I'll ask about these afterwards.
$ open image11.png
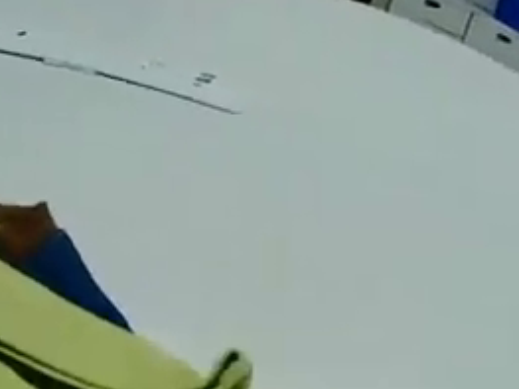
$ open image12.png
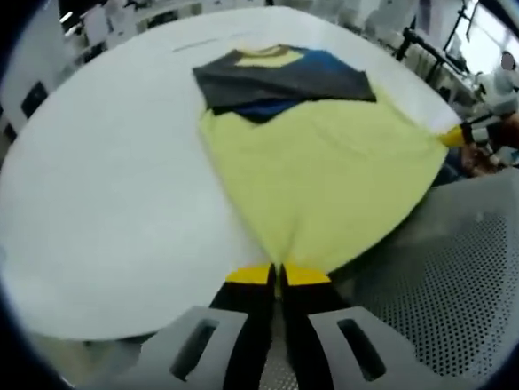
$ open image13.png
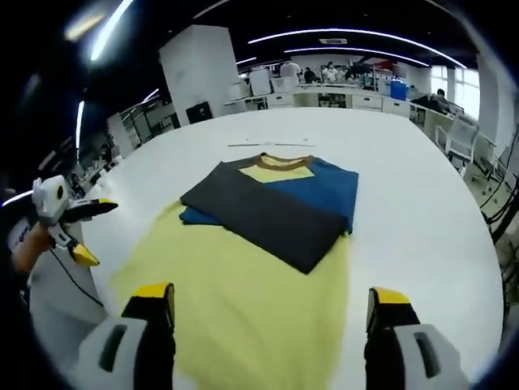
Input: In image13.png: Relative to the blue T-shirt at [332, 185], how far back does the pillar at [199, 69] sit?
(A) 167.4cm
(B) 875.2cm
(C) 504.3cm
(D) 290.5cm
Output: A
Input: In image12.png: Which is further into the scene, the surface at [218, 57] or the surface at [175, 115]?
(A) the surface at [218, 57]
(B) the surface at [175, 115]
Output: A
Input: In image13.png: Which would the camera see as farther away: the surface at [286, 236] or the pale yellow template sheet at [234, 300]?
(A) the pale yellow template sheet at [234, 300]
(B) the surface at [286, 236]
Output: B
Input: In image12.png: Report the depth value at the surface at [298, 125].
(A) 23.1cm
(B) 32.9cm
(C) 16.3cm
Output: A
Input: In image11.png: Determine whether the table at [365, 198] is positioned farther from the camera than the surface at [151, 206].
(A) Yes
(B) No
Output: A
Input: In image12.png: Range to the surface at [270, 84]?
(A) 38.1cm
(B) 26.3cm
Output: B
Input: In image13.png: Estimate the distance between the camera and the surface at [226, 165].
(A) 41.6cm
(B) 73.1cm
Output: A
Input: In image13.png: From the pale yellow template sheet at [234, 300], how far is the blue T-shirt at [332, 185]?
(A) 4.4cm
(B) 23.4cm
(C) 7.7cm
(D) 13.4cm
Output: B
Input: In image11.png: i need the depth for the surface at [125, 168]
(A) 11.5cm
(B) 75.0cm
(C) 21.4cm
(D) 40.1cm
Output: C
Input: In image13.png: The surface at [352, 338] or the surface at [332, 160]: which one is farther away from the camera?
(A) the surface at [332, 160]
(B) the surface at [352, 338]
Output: A
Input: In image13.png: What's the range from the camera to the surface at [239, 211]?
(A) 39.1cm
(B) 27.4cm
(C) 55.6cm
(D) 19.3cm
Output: B
